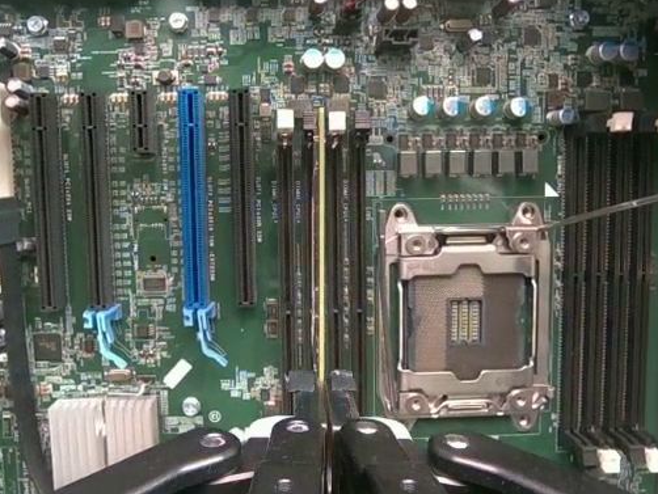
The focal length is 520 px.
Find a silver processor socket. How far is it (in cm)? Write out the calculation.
Pixel: (464, 309)
Edges: (465, 227), (465, 416)
Apparent span = 416 − 227 = 189 px
Real span ≈ 8.4 cm
Distance = focal length × real span ÷ apparent span = 520 × 8.4 ÷ 189 = 23.1 cm
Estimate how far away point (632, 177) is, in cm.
22.6
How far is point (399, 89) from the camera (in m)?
0.221
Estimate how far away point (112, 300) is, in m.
0.222
